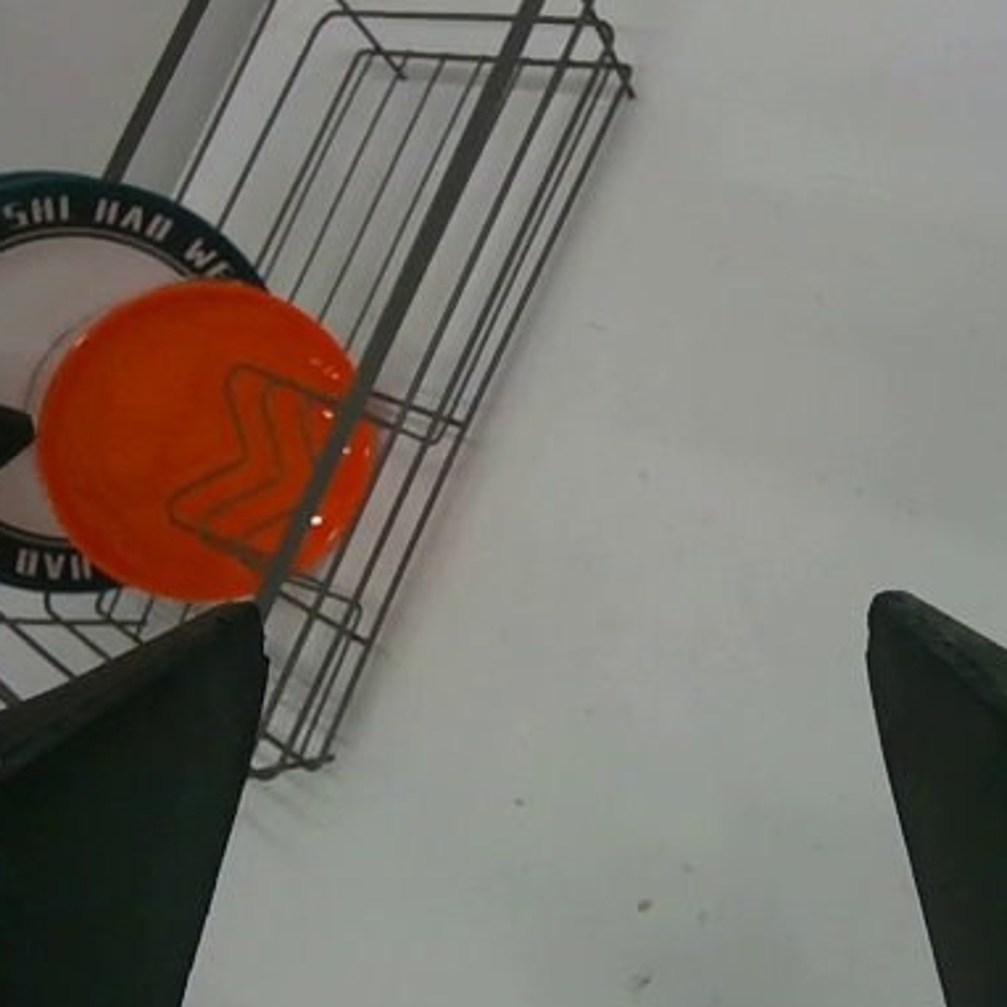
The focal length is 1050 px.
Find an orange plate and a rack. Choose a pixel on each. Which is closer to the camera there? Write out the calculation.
Orange plate: at (183, 436), depth ≈ 47.7 cm
Rack: at (399, 141), depth ≈ 60.3 cm
Comparison: 47.7 < 60.3
Answer: orange plate
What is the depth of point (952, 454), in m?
0.382
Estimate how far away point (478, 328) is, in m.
0.514
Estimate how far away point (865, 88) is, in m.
0.451
